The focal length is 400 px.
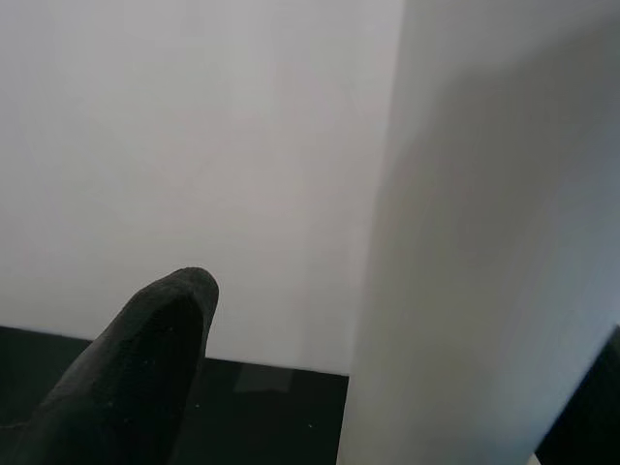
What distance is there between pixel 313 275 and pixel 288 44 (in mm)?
209

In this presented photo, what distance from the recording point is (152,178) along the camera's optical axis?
14.07 inches

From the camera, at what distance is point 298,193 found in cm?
34.5

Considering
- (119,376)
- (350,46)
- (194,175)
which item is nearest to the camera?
(119,376)

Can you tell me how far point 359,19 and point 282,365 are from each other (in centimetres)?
37.0

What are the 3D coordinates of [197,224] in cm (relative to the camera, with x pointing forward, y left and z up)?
(37.9, 11.0, 0.7)

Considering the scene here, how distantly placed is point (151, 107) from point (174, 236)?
0.417ft

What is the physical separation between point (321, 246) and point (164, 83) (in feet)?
0.62

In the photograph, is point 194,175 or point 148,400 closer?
point 148,400

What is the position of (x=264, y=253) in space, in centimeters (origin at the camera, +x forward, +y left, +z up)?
(38.7, 4.7, -2.1)

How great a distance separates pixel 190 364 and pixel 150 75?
287mm

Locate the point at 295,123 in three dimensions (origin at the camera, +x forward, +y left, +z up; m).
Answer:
(0.311, 0.013, 0.085)

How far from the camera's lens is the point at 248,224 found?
0.37 m

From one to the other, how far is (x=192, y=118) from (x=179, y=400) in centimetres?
28.4

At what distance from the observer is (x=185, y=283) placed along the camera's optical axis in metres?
0.09

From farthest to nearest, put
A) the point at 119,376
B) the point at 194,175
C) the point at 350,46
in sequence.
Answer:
1. the point at 194,175
2. the point at 350,46
3. the point at 119,376

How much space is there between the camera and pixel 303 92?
29.7 cm

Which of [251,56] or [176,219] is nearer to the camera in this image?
[251,56]

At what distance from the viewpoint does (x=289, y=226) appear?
36.5cm

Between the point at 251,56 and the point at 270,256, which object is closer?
the point at 251,56

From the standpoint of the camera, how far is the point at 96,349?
0.220ft

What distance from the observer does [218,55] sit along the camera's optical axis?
0.29 m

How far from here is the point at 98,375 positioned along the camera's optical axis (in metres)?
0.06
